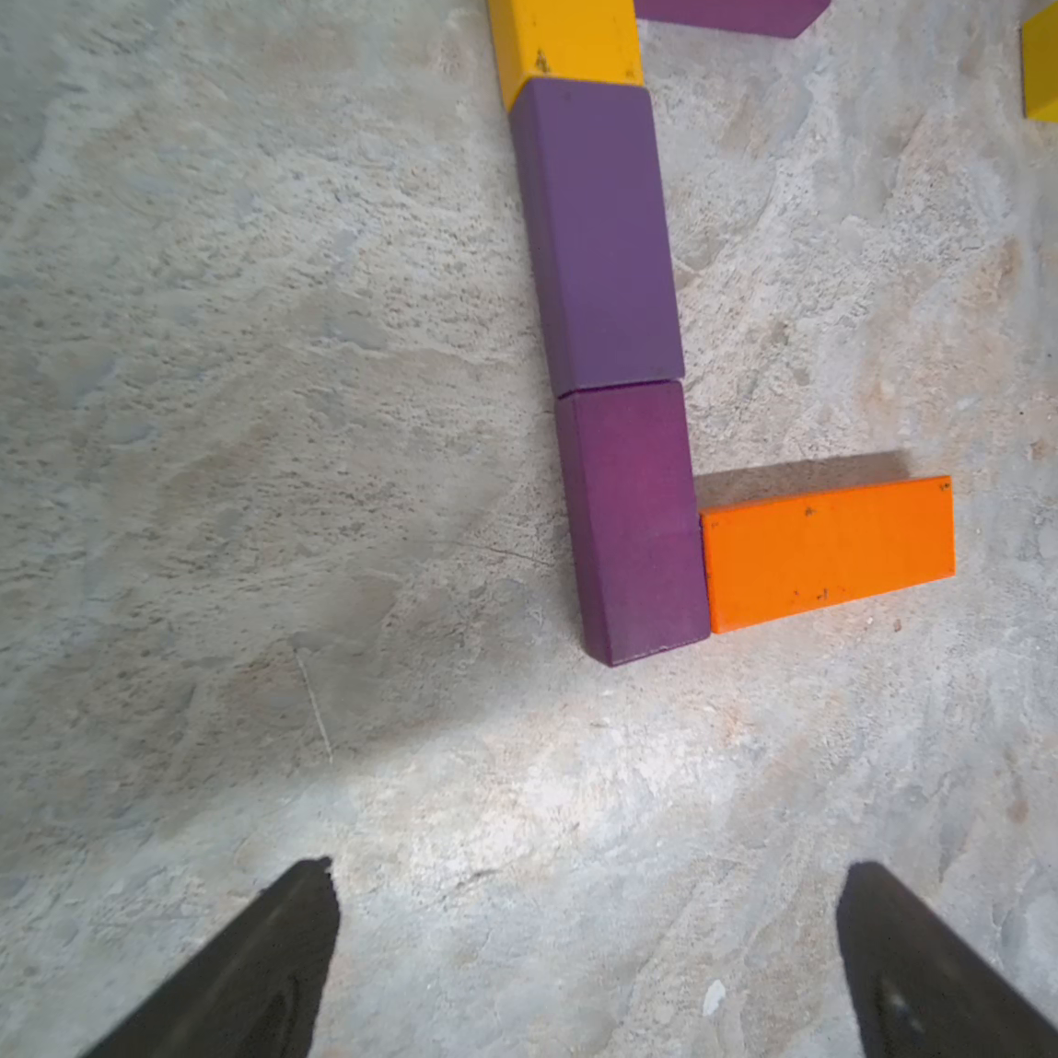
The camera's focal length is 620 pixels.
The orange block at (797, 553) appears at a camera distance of 6 inches.
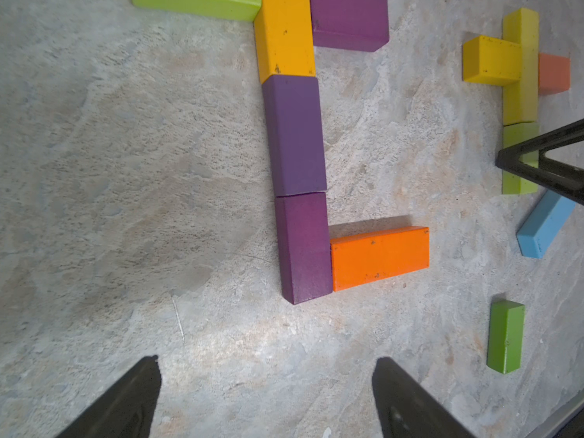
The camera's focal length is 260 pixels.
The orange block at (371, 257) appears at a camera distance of 7 inches.
